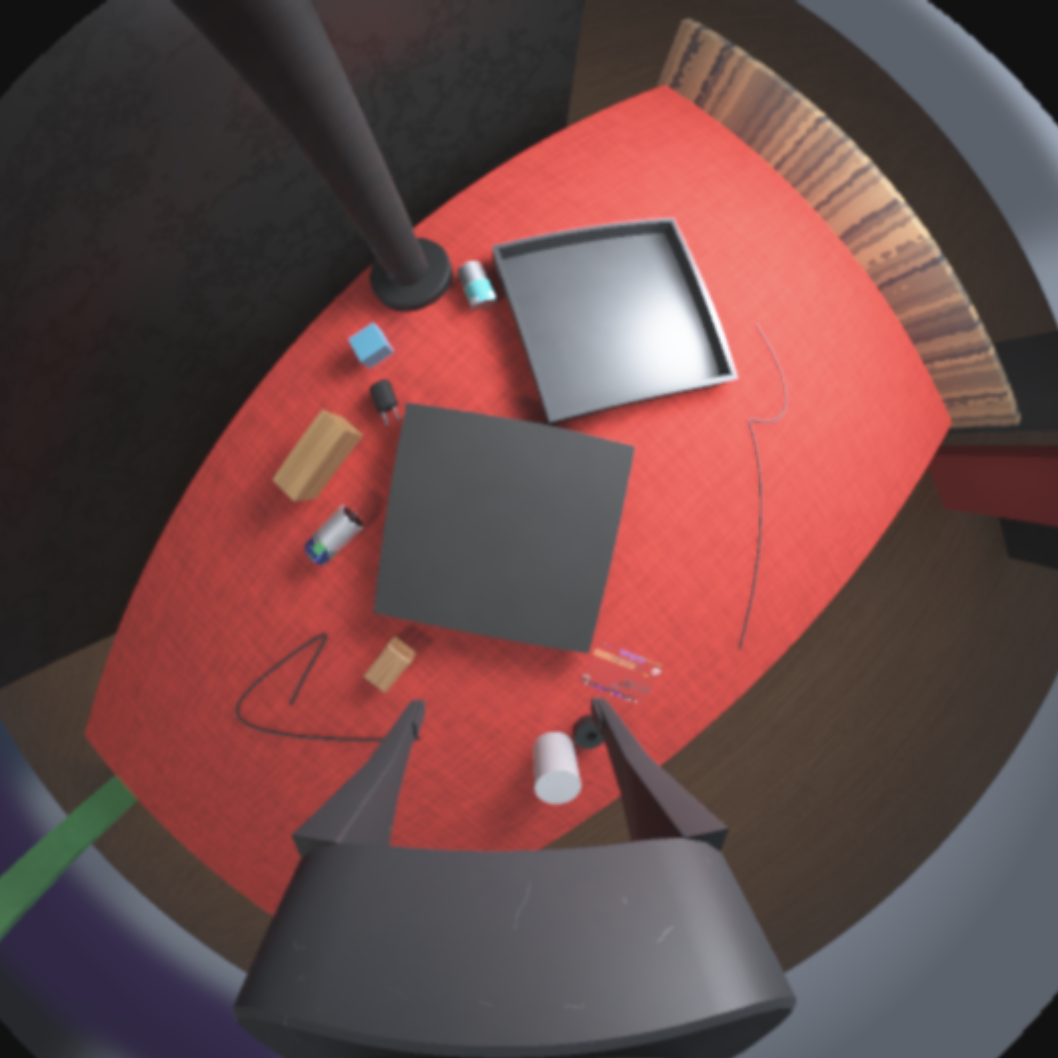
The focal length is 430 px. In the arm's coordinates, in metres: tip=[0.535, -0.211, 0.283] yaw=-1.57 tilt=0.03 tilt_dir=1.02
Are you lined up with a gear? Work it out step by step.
Gear: at (587, 733)
Going straight down, the gripper lands at: (513, 570)
Gap right in the picture ~ 0.087 m
Gap up in the picture ~ -0.207 m
Picture right, in the arm's axes = (cos(yaw), sin(yaw)) = (cos(-1.57), sin(-1.57)) = (0.001, -1.000)
Picture up, in the arm's axes = (-sin(yaw), cos(yaw)) = (1.000, 0.001)
Move = gap right * picture right + gap up * picture up = 0.087 * (0.001, -1.000) + (-0.207) * (1.000, 0.001) = (-0.207, -0.087) m
Target = tip + move = (0.535, -0.211) + (-0.207, -0.087) = (0.328, -0.298) m
Length of the move = sqrt((-0.207)**2 + (-0.087)**2) = 0.225 m
Lined up (within 0.02 m)? 0.225 >= 0.02, so no
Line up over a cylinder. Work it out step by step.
Cylinder: at (555, 769)
Going straight down, the gripper lands at: (513, 570)
Gap right in the picture ~ 0.043 m
Gap up in the picture ~ -0.205 m
Picture right, in the arm's axes = (cos(yaw), sin(yaw)) = (cos(-1.57), sin(-1.57)) = (0.001, -1.000)
Picture up, in the arm's axes = (-sin(yaw), cos(yaw)) = (1.000, 0.001)
Move = gap right * picture right + gap up * picture up = 0.043 * (0.001, -1.000) + (-0.205) * (1.000, 0.001) = (-0.205, -0.043) m
Target = tip + move = (0.535, -0.211) + (-0.205, -0.043) = (0.330, -0.254) m
Length of the move = sqrt((-0.205)**2 + (-0.043)**2) = 0.209 m
Already lined up (within 0.02 m)? 0.209 >= 0.02, so no
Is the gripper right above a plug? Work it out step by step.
Plug: at (384, 398)
Going straight down, the gripper lands at: (513, 570)
Gap right in the picture ~ -0.129 m
Gap up in the picture ~ 0.173 m
Picture right, in the arm's axes = (cos(yaw), sin(yaw)) = (cos(-1.57), sin(-1.57)) = (0.001, -1.000)
Picture up, in the arm's axes = (-sin(yaw), cos(yaw)) = (1.000, 0.001)
Move = gap right * picture right + gap up * picture up = -0.129 * (0.001, -1.000) + 0.173 * (1.000, 0.001) = (0.173, 0.129) m
Target = tip + move = (0.535, -0.211) + (0.173, 0.129) = (0.708, -0.082) m
Length of the move = sqrt(0.173**2 + 0.129**2) = 0.216 m
Lined up (within 0.02 m)? 0.216 >= 0.02, so no
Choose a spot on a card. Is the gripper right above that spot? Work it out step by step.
Card: at (621, 673)
Going straight down, the gripper lands at: (513, 570)
Gap right in the picture ~ 0.122 m
Gap up in the picture ~ -0.129 m
Picture right, in the arm's axes = (cos(yaw), sin(yaw)) = (cos(-1.57), sin(-1.57)) = (0.001, -1.000)
Picture up, in the arm's axes = (-sin(yaw), cos(yaw)) = (1.000, 0.001)
Move = gap right * picture right + gap up * picture up = 0.122 * (0.001, -1.000) + (-0.129) * (1.000, 0.001) = (-0.129, -0.122) m
Target = tip + move = (0.535, -0.211) + (-0.129, -0.122) = (0.406, -0.333) m
Length of the move = sqrt((-0.129)**2 + (-0.122)**2) = 0.178 m
Lined up (within 0.02 m)? 0.178 >= 0.02, so no
